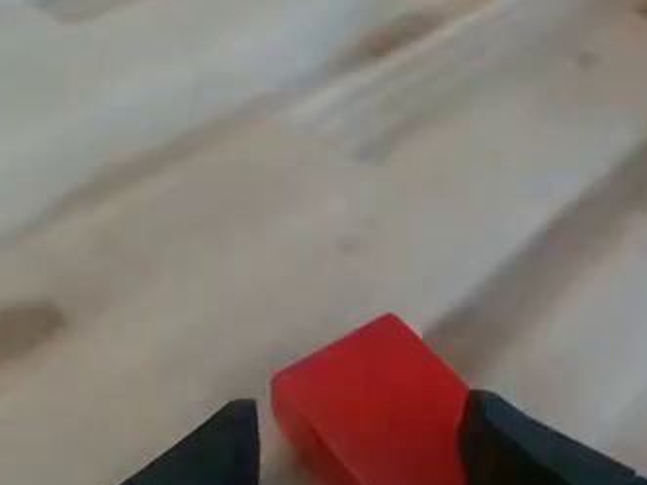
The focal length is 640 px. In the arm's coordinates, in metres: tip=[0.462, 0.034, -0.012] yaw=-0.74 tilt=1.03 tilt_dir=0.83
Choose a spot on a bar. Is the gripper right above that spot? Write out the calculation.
Bar: at (395, 460)
Going straight down, the gripper lands at: (371, 425)
Gap right in the image ~ 0.004 m
Gap up in the image ~ -0.007 m
Image right, in the arm's axes = (cos(yaw), sin(yaw)) = (cos(-0.74), sin(-0.74)) = (0.738, -0.674)
Image up, in the arm's axes = (-sin(yaw), cos(yaw)) = (0.674, 0.738)
Move = gap right * image right + gap up * image up = 0.004 * (0.738, -0.674) + (-0.007) * (0.674, 0.738) = (-0.002, -0.008) m
New position = tip + move = (0.462, 0.034) + (-0.002, -0.008) = (0.460, 0.026) m
Distance to move = sqrt((-0.002)**2 + (-0.008)**2) = 0.008 m
Lined up (within 0.02 m)? 0.008 < 0.02, so yes
